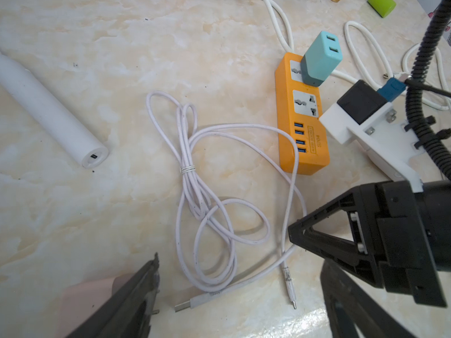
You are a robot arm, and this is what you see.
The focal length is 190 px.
- the teal charger block seen at (322, 58)_width (metres): 0.04
- the white electric toothbrush z distance from camera (metres): 0.17
- the orange power strip camera depth (metres): 0.24
